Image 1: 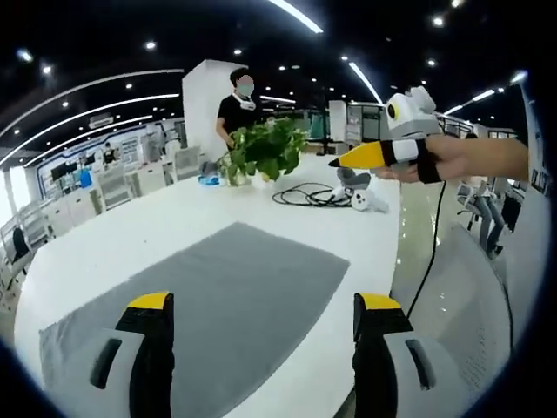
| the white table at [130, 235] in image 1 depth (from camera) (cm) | 49 |
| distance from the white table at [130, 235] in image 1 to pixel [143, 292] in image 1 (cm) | 31 |
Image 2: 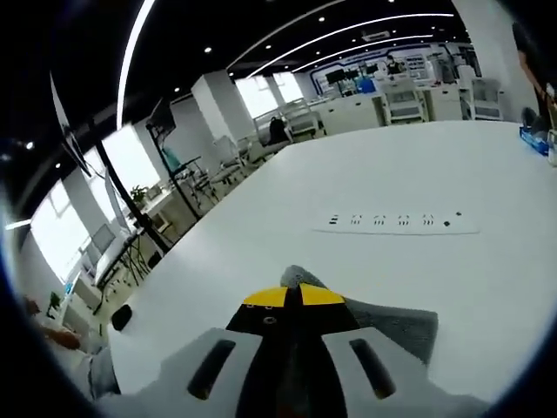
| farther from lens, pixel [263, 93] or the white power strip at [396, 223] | pixel [263, 93] |
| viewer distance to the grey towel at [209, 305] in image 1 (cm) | 27 |
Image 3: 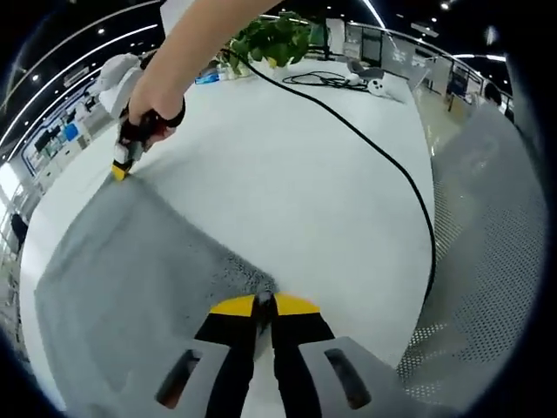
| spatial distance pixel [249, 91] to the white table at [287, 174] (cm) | 40 |
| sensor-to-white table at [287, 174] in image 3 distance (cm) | 20 |
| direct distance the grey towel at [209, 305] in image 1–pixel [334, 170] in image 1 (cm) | 100 |
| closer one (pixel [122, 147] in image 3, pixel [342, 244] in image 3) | pixel [342, 244] in image 3 |
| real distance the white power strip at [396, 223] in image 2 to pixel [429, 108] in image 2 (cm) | 243 |
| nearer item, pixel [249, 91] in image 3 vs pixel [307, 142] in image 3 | pixel [307, 142] in image 3 |
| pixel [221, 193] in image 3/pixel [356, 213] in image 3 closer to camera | pixel [356, 213] in image 3 |
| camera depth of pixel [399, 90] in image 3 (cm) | 52 |
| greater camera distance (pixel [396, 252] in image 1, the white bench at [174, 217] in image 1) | white bench at [174, 217] in image 1 |
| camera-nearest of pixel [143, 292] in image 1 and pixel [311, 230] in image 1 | pixel [143, 292] in image 1 |
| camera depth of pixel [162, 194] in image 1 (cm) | 86 |
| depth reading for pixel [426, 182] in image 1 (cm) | 20 |
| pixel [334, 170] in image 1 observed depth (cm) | 105 |
